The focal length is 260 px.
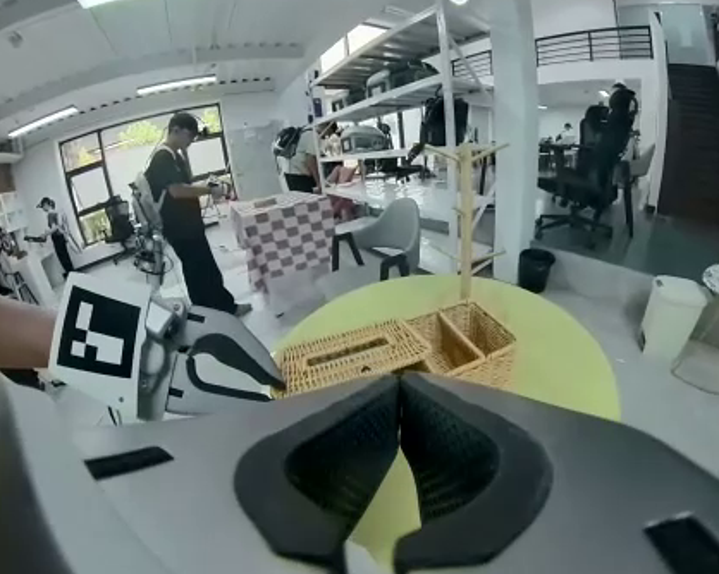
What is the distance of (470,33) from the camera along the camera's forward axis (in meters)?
1.19

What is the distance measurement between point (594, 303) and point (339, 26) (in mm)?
4018

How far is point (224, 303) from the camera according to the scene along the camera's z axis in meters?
1.95

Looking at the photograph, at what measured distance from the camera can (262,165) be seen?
16.651ft

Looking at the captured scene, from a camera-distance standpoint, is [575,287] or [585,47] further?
[585,47]

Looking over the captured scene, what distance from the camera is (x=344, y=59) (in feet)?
5.61

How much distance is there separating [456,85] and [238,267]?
290.3cm

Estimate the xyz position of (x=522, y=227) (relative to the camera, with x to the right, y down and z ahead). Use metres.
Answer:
(1.115, -0.387, 1.539)

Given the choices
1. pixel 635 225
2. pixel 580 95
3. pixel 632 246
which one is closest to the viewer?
pixel 632 246

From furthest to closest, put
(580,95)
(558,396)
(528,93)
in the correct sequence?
(580,95), (528,93), (558,396)

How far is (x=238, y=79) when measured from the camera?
4.06 m

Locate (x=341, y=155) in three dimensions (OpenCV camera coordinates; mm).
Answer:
(-202, -1248, 2306)

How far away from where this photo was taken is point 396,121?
6.25 m

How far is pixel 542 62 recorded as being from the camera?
3.98 meters

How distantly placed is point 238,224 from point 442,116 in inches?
63.90

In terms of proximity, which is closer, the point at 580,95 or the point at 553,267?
the point at 553,267

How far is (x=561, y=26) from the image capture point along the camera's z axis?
3.08 metres

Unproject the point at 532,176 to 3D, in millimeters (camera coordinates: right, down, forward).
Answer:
(1161, -730, 1407)

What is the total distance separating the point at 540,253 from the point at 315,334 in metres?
1.76

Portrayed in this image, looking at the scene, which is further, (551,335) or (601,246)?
(601,246)

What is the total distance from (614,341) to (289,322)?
2.12m

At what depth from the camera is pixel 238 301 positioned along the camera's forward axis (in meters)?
2.32

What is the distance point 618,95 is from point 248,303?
312.7cm
